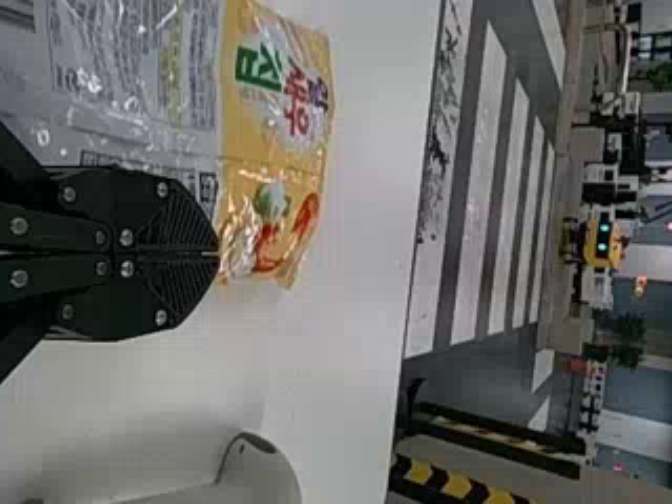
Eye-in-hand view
range the point at 656,406 to the point at 469,244 (meters) = 10.45
measured depth of the point at 656,406 (meters) = 10.34
camera range to the point at 265,225 (meters) = 0.26
the point at 555,229 z-depth (meters) = 6.12
distance between the point at 555,229 and the point at 637,78 (meters) = 7.19
the point at 355,389 distance from the point at 265,225 (meters) = 0.29
camera range to the point at 355,389 (meters) = 0.49
